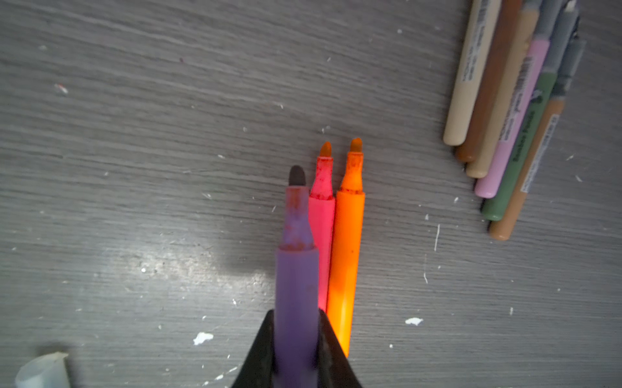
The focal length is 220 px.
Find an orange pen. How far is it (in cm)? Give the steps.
Location: (351, 196)
Opposite edges: (332, 245), (359, 248)
Span in the image = √((359 - 332)² + (248 - 245)²) = 27 px
Physical span ≈ 1.4 cm
Distance from the camera = focal length × physical span / span in the image = 220 × 1.4 / 27 = 11.4 cm
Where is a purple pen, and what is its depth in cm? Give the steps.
Location: (290, 359)
Opposite edges: (276, 276), (318, 277)
Span in the image = √((318 - 276)² + (277 - 276)²) = 42 px
Physical span ≈ 1.4 cm
Distance from the camera = focal length × physical span / span in the image = 220 × 1.4 / 42 = 7.3 cm
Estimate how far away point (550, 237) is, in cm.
14.9
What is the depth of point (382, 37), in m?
0.108
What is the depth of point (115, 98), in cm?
9.6
